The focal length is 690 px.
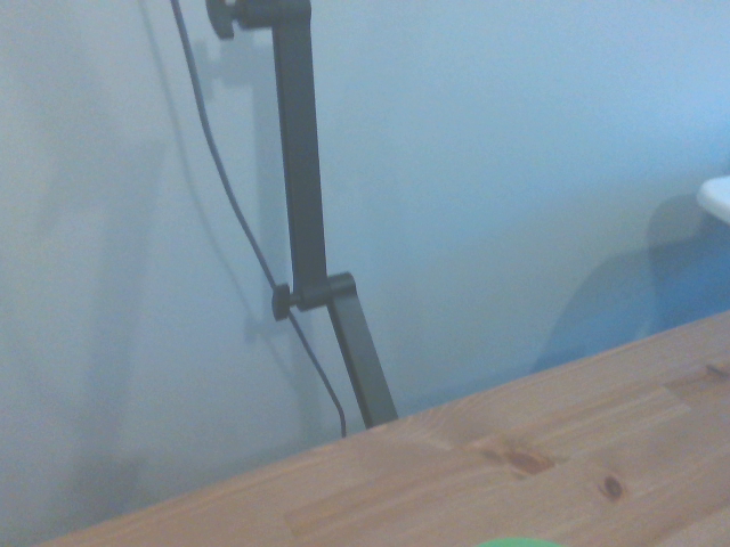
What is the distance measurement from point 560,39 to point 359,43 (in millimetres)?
256

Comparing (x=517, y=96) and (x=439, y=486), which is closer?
(x=439, y=486)

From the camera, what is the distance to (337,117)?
70.3 cm

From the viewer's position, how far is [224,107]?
644 millimetres

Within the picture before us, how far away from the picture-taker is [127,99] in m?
0.602

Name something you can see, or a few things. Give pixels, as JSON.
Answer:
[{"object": "cap", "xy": [519, 543]}]

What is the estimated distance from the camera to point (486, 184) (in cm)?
85.6

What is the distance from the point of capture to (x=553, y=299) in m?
1.063

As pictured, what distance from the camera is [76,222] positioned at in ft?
2.104

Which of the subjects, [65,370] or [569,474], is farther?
[65,370]

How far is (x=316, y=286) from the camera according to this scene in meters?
0.604

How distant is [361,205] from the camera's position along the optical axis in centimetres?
78.2

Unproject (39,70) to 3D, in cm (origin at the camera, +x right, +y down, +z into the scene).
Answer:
(-25.8, -17.0, 55.8)

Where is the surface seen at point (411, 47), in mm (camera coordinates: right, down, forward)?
(50, -236, 696)

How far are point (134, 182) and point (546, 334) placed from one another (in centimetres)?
70.7

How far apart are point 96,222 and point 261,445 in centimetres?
40.4

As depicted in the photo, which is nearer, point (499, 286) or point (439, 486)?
point (439, 486)

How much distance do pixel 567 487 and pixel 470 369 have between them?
565 mm
